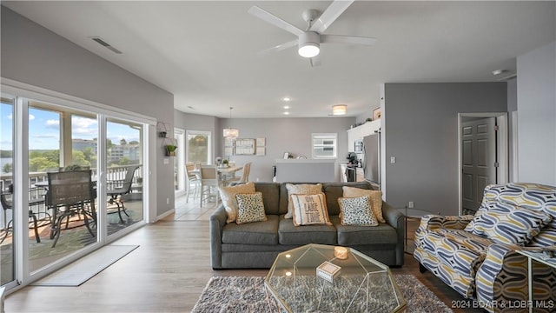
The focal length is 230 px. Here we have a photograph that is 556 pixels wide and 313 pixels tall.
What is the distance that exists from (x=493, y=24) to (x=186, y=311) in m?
3.90

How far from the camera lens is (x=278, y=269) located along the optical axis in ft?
6.18

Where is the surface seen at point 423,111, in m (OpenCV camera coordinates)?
(2.65, -0.81, 4.27)

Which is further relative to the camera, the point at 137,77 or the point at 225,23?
the point at 137,77

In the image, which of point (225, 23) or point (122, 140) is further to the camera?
point (122, 140)

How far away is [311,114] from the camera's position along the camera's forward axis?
7500 mm

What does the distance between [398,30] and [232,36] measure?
174 centimetres

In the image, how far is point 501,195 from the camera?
2363 millimetres

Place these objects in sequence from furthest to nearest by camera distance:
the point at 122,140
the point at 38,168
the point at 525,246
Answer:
the point at 122,140 → the point at 38,168 → the point at 525,246

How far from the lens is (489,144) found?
438 cm

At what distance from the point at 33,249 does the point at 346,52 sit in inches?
163

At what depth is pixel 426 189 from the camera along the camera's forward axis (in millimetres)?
4277

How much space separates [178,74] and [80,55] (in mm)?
1218

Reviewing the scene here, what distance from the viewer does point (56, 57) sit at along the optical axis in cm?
249

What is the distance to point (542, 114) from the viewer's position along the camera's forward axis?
2.89 m

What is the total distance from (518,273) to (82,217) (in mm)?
4418

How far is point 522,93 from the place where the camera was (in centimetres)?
311

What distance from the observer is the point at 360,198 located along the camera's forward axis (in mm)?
2707

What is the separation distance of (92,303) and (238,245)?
4.28 feet

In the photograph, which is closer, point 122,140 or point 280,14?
point 280,14

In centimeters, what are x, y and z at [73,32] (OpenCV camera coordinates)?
(-213, -129, 244)

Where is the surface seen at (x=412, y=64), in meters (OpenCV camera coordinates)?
(1.94, -1.32, 3.38)

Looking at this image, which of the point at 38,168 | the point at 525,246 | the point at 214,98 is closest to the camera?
the point at 525,246
